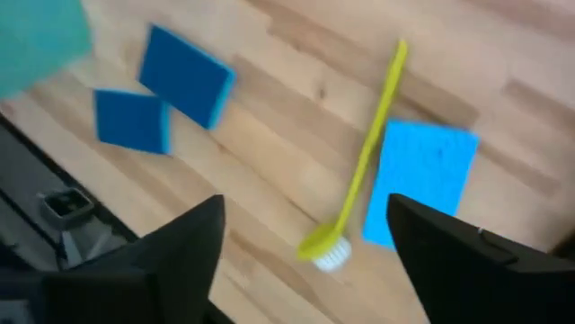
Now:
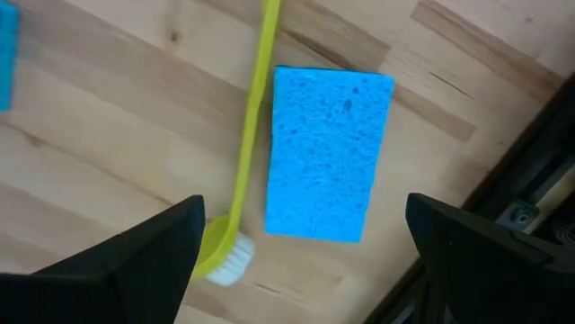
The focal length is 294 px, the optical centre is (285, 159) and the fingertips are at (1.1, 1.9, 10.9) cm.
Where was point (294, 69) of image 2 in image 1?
[402, 123]
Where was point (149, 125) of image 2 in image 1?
[295, 149]
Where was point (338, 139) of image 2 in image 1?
[430, 177]
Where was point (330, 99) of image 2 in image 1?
[426, 147]
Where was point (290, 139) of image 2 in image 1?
[392, 172]
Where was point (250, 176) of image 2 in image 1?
[357, 196]
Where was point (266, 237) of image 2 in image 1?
[362, 244]
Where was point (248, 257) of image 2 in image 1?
[346, 255]
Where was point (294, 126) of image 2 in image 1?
[396, 163]
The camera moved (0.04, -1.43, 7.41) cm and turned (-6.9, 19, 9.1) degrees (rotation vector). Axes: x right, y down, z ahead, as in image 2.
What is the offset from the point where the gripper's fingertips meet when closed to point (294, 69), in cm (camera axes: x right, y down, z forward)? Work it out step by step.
In image 1: (402, 123)
Lens distortion: small
With the camera's turn undone = (402, 123) rotated by (6.9, -19, -9.1) degrees = (291, 80)
Disparity in y = 80 − 69 = 11 px
Pixels from centre = 80 − 159 = -79 px
Depth = (focal length × move down − pixels from centre × move ahead) / disparity = (294 × (-1.43) − (-79) × 7.41) / 11 = (-420.42 − (-585.39)) / 11 = 164.97 / 11 = 15.0 cm
Right of the camera = (x − centre x) × depth / focal length = (294 − 285) × 15.0 / 294 = 0.5 cm
Down from the camera = (y − centre y) × depth / focal length = (69 − 159) × 15.0 / 294 = -4.6 cm
From the fingertips = (right, down, depth) − fingertips = (0.5, -4.6, 15.0) − (1.1, 1.9, 10.9) = (-0.6, -6.5, 4.1) cm
Between the fingers? no
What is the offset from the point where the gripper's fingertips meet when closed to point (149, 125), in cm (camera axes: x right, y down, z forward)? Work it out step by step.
In image 1: (295, 149)
Lens distortion: small
With the camera's turn undone = (295, 149) rotated by (6.9, -19, -9.1) degrees = (190, 118)
Disparity in x = 190 − 149 = 41 px
Pixels from centre = 190 − 285 = -95 px
Depth = (focal length × move right − pixels from centre × move ahead) / disparity = (294 × 0.04 − (-95) × 7.41) / 41 = (11.76 − (-703.95)) / 41 = 715.71 / 41 = 17.5 cm
Right of the camera = (x − centre x) × depth / focal length = (149 − 285) × 17.5 / 294 = -8.1 cm
Down from the camera = (y − centre y) × depth / focal length = (125 − 159) × 17.5 / 294 = -2.0 cm
From the fingertips = (right, down, depth) − fingertips = (-8.1, -2.0, 17.5) − (1.1, 1.9, 10.9) = (-9.2, -3.9, 6.6) cm
Between the fingers? no
